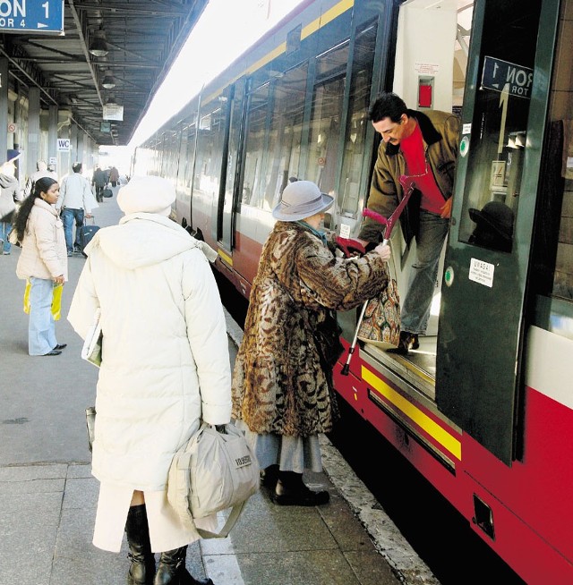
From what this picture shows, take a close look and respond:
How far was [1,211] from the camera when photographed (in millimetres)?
13328

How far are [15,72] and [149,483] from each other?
79.5ft

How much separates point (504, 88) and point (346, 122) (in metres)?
2.19

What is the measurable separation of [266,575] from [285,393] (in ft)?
3.05

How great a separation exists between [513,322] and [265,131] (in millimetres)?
5756

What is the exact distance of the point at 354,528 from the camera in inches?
157

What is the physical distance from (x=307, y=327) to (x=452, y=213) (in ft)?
3.40

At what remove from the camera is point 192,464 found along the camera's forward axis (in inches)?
116

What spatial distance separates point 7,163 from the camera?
14531 mm

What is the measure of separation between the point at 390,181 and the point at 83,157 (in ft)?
189

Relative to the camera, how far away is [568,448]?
255 cm

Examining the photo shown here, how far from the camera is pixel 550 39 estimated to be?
2705 millimetres

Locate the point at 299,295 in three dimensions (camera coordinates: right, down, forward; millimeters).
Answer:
(64, 15, 3934)

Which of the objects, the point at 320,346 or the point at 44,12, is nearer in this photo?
the point at 320,346

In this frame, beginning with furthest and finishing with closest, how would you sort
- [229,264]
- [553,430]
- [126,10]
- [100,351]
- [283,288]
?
[126,10], [229,264], [283,288], [100,351], [553,430]

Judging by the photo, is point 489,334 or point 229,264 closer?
point 489,334

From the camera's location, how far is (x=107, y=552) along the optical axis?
3596 mm

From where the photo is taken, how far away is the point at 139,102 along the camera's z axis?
43.3 meters

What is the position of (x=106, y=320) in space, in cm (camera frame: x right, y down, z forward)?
(-68, 11, 305)

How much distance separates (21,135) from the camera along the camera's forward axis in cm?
3116

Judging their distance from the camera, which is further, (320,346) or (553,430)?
(320,346)

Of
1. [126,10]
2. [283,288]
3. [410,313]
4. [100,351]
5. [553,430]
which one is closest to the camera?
[553,430]

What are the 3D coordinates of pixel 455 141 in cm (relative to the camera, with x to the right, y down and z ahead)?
(99, -89, 472)
